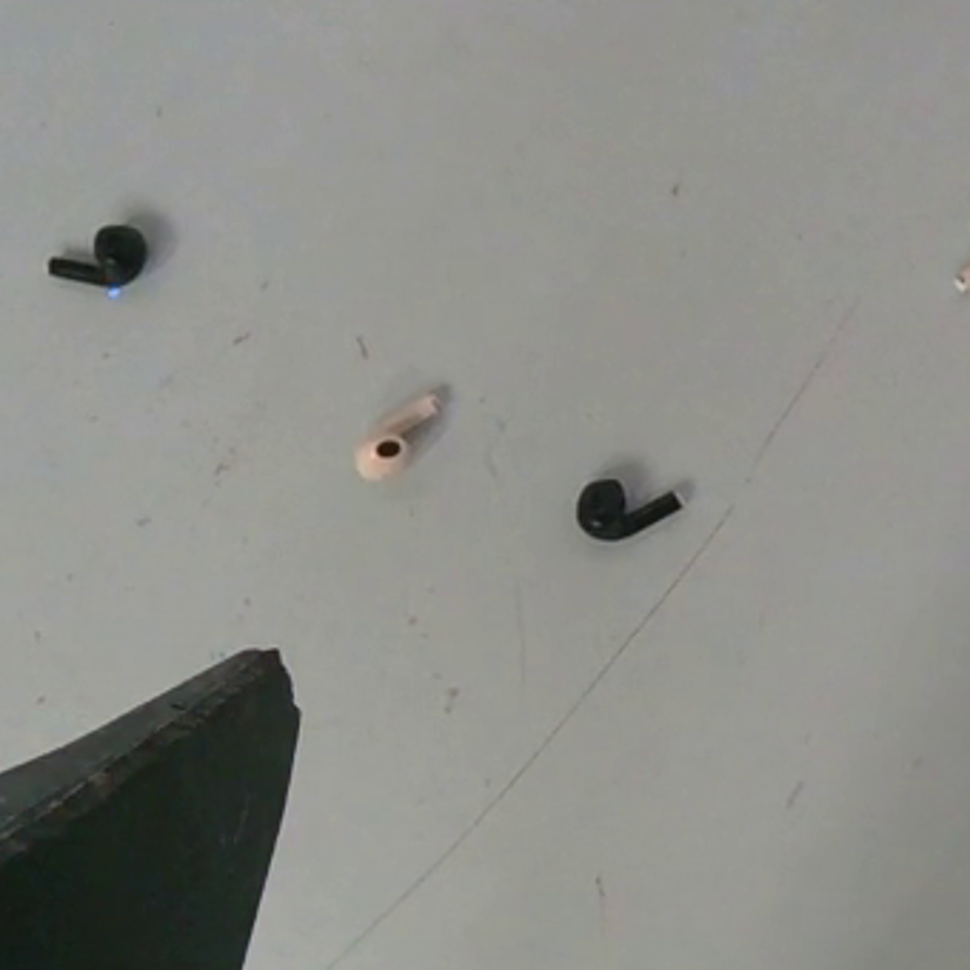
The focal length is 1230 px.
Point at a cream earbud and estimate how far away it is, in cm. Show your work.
Pixel: (386, 449)
Edges: (361, 475), (438, 399)
Span in the image = sqrt((438 - 361)**2 + (475 - 399)**2) = 108 px
True span ~ 3.3 cm
Distance = focal length * true span / span in the image = 1230 * 3.3 / 108 = 37.6 cm
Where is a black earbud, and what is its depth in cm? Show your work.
Pixel: (611, 526)
Edges: (577, 510), (674, 510)
Span in the image = 674 - 577 = 97 px
True span ~ 2.9 cm
Distance = focal length * true span / span in the image = 1230 * 2.9 / 97 = 36.8 cm
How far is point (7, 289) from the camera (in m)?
0.376
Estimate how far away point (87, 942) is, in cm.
9.6
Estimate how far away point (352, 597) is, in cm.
36.9
